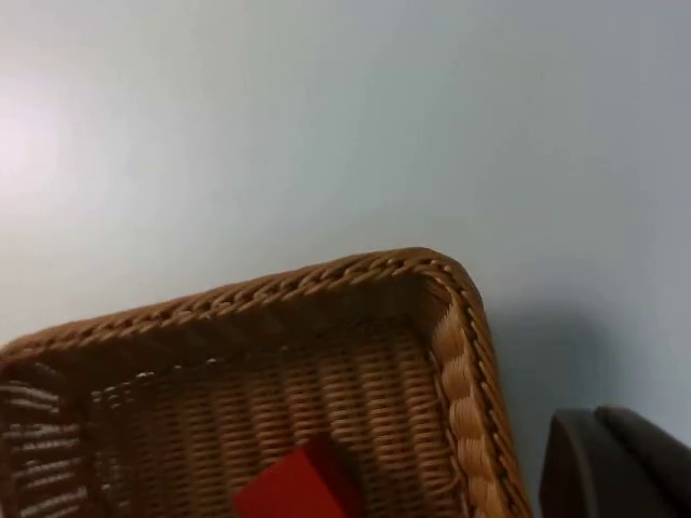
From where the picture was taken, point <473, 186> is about 404 mm away.
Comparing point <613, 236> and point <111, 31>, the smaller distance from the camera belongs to point <613, 236>.
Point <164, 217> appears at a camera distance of 461 mm.
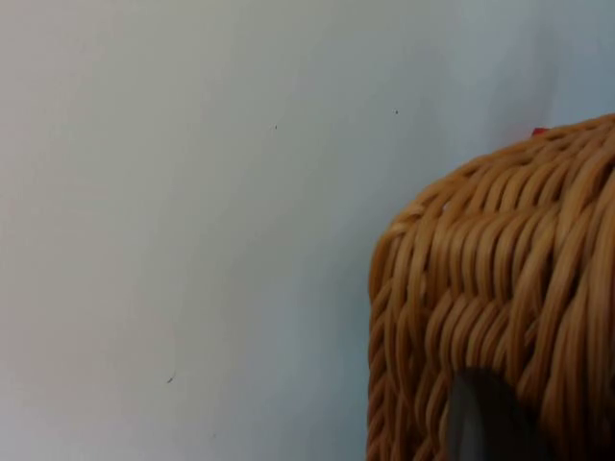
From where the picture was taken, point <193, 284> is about 267 mm away.
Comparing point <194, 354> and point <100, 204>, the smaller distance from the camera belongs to point <100, 204>.
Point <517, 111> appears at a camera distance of 480 mm.
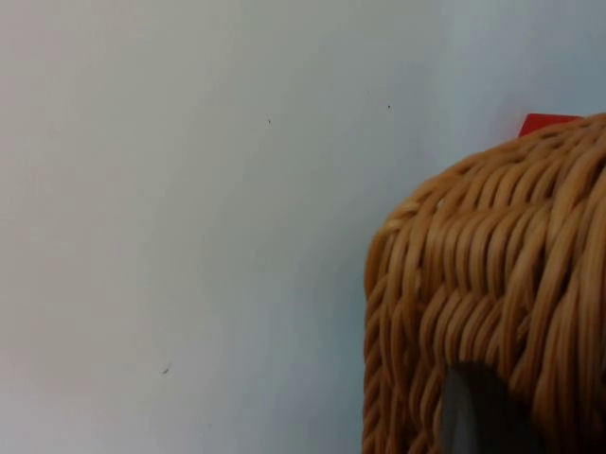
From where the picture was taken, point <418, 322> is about 129 mm away.
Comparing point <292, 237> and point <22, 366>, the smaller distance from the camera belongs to point <22, 366>.
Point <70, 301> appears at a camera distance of 226 mm.
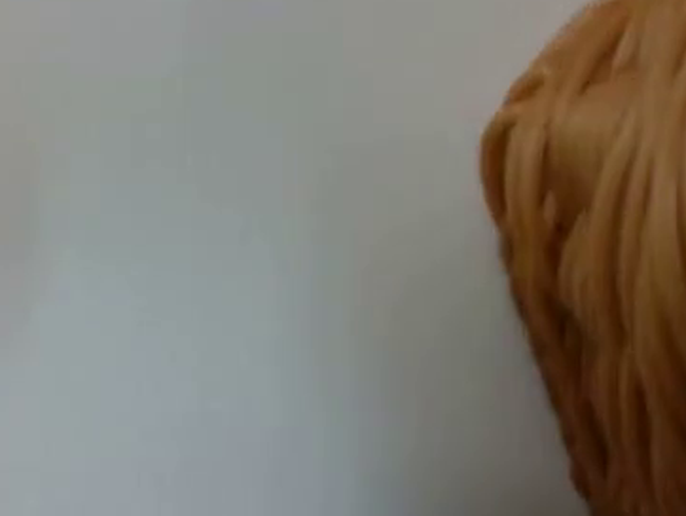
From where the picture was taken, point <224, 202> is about 170 mm away.
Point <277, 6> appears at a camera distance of 166 mm.
